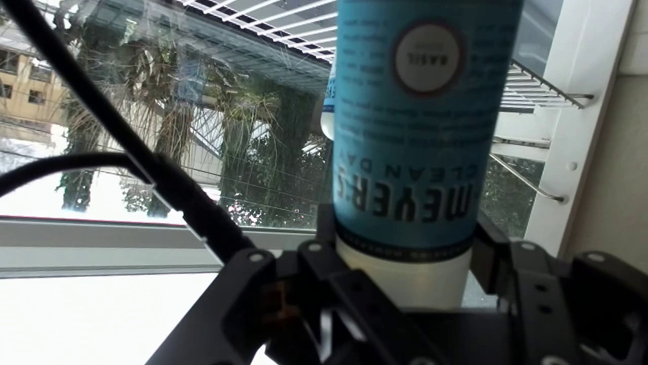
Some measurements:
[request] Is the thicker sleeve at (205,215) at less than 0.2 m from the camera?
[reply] yes
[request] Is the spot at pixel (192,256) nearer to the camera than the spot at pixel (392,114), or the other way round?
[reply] the spot at pixel (392,114)
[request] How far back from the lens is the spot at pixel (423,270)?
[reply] 0.128 m
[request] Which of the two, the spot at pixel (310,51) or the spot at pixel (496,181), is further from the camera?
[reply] the spot at pixel (496,181)
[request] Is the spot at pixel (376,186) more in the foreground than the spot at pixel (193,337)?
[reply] no
